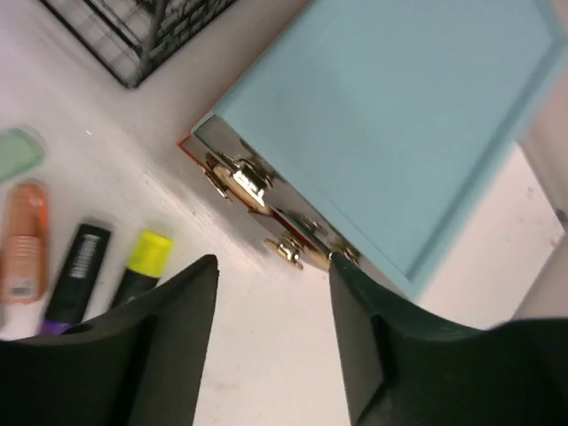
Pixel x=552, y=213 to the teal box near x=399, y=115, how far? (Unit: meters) ~0.454 metres
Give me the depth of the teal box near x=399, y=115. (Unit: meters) ~0.200 metres
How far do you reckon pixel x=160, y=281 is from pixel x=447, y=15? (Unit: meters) ~0.280 metres
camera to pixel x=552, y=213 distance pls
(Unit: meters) ~0.510 metres
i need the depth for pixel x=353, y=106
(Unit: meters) ~0.186 metres
